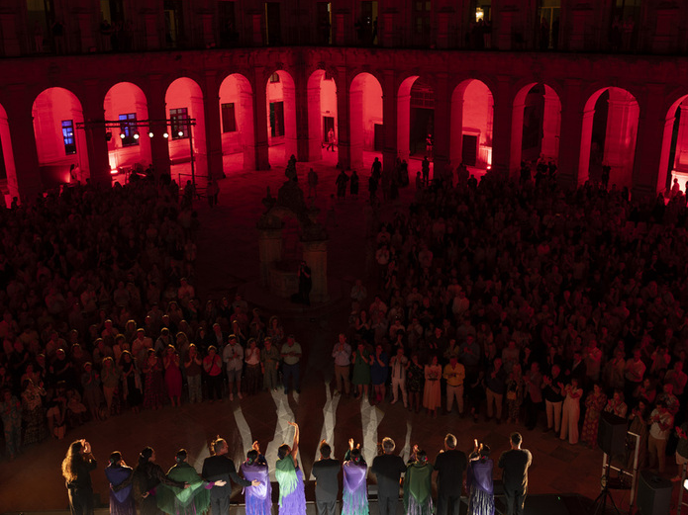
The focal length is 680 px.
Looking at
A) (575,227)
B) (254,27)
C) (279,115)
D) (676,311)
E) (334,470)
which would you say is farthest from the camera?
(279,115)

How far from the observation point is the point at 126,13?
25326 millimetres

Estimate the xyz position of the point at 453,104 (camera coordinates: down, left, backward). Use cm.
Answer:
(-599, -429, -2632)

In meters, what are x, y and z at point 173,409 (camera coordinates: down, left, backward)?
(2.60, 2.90, -11.80)

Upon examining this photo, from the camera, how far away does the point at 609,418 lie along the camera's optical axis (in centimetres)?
837

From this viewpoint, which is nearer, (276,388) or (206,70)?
(276,388)

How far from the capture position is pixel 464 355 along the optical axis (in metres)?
11.3

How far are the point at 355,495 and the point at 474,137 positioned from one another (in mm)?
24568

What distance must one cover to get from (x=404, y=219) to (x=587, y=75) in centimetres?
926

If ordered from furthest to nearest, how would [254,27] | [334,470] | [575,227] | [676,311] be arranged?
[254,27] > [575,227] > [676,311] > [334,470]

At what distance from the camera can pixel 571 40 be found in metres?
22.8

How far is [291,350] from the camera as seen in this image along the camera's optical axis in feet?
39.4

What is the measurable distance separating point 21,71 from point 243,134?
31.9 feet

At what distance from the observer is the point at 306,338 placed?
1441 centimetres

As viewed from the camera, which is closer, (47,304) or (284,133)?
(47,304)

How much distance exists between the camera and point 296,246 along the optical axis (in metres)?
17.2

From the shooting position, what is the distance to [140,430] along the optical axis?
1121 centimetres

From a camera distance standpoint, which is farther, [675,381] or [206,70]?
[206,70]

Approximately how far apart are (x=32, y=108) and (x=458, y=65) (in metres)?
15.6

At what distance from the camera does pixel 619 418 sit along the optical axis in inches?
329

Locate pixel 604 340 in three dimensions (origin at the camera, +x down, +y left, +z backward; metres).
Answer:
(1.37, -4.30, -11.22)

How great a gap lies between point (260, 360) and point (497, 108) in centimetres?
1648

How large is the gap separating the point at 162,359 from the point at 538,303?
699 centimetres
